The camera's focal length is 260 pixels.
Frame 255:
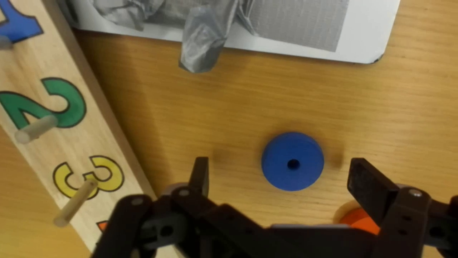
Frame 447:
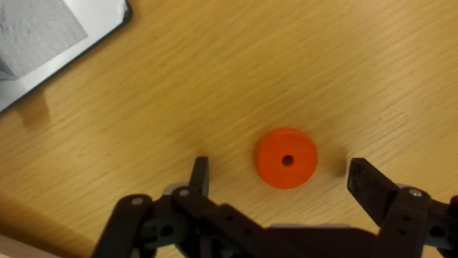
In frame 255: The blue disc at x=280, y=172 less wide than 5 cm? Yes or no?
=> yes
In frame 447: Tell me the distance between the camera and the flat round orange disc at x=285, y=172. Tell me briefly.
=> Roughly 14.6 cm from the viewpoint.
